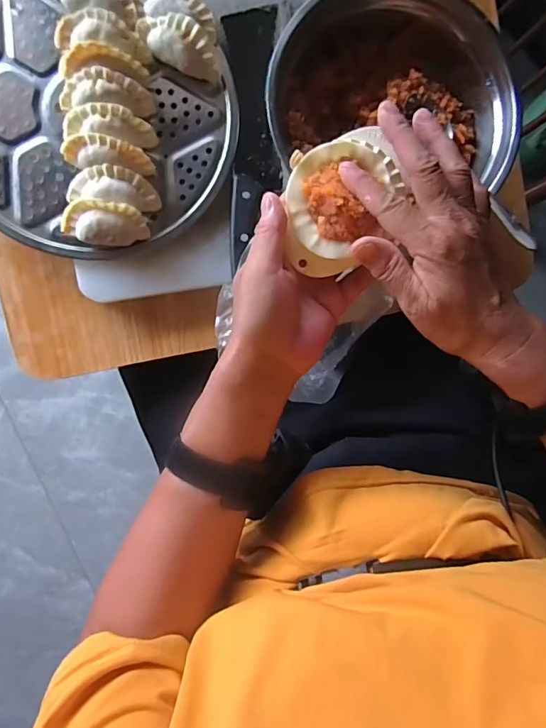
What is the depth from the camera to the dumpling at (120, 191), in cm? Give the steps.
Edge pixels: (67, 191), (162, 203)
True size across the line of sight ~ 8.6 cm
Apparent size = sqrt((162 - 67)**2 + (203 - 191)**2) = 96 px
Focal length ~ 450 px
Distance = focal length * true size / apparent size = 450 * 8.6 / 96 = 40.3 cm
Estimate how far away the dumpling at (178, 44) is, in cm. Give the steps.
Edge pixels: (145, 23), (221, 65)
True size across the line of sight ~ 7.8 cm
Apparent size = sqrt((221 - 145)**2 + (65 - 23)**2) = 87 px
Distance = focal length * true size / apparent size = 450 * 7.8 / 87 = 40.3 cm
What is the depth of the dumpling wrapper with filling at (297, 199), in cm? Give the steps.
Edge pixels: (378, 144), (300, 243)
True size across the line of sight ~ 8.4 cm
Apparent size = sqrt((378 - 300)**2 + (243 - 144)**2) = 126 px
Distance = focal length * true size / apparent size = 450 * 8.4 / 126 = 30.0 cm
